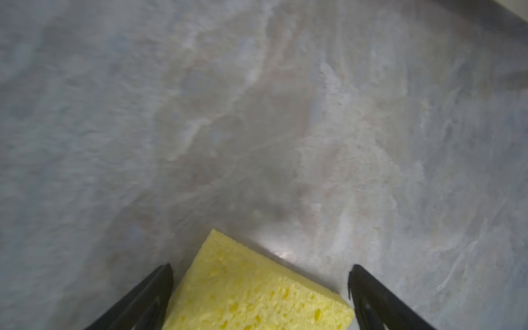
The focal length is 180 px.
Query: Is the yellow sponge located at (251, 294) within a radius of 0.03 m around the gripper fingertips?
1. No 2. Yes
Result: 2. Yes
